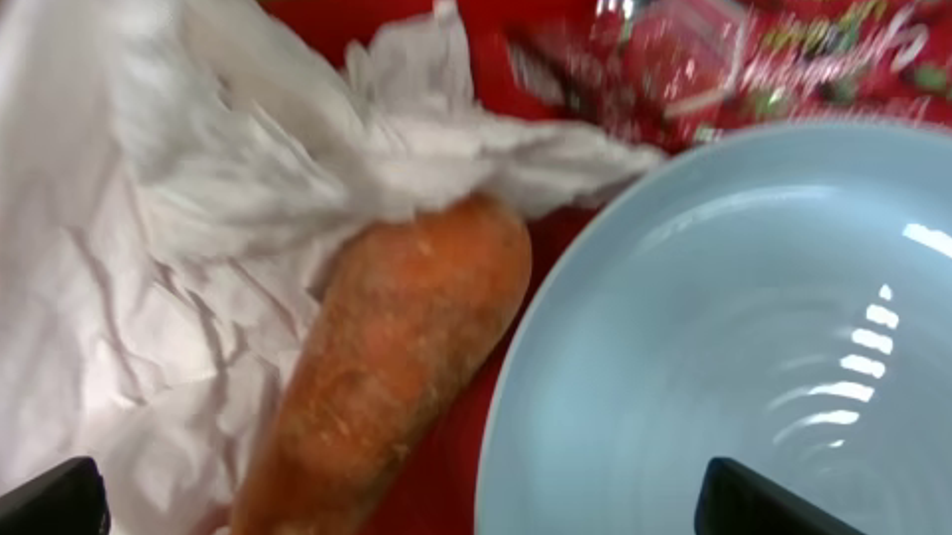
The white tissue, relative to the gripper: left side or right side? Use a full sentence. Compared with the jaws, the white tissue is off to the left.
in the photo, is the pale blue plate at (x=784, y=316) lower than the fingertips No.
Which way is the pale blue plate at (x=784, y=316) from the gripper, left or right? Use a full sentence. Aligning the TCP with the pale blue plate requires a shift to the right.
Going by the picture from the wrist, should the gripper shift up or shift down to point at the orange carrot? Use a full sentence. Seen from the hand camera, aiming at the orange carrot calls for a shift up.
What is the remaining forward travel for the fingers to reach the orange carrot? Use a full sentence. The forward distance from the fingertips along the gripper's axis to the orange carrot is 3.7 cm.
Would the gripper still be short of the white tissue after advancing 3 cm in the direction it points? Yes.
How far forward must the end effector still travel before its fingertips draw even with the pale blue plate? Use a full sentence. The gripper's remaining advance to be level with the pale blue plate is 6.9 cm.
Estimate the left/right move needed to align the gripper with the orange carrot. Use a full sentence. With respect to the gripper tips, the lateral displacement of the orange carrot is 0.5 cm right.
